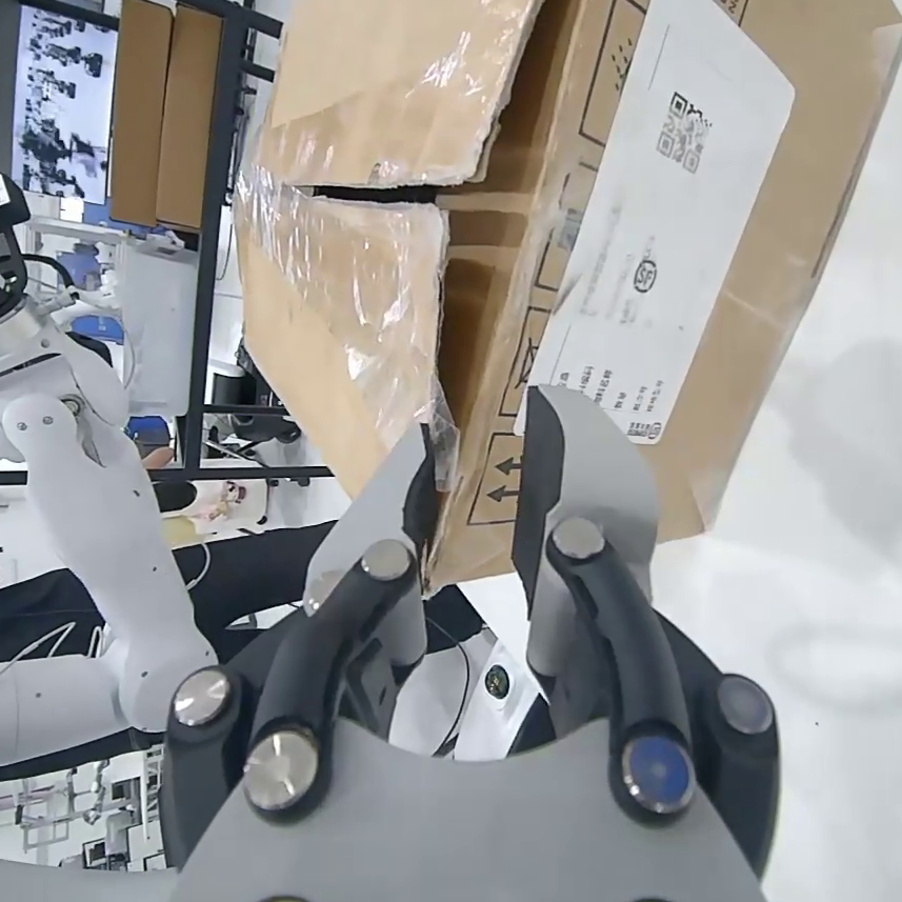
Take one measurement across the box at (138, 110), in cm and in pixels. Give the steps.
Real span: about 6.7 cm
Opposite edges: (112, 108), (162, 112)
Span in pixels = sqrt((162 - 112)^2 + (112 - 108)^2) = 50 px
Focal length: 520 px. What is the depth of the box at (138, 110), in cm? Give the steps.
Depth = focal length * real span / span in pixels = 520 * 6.7 / 50 = 69.7 cm
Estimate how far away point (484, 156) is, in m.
0.121
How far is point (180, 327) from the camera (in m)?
0.789
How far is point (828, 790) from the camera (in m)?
0.209
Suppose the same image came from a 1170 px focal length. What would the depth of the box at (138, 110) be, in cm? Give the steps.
Depth = focal length * real span / span in pixels = 1170 * 6.7 / 50 = 156.8 cm
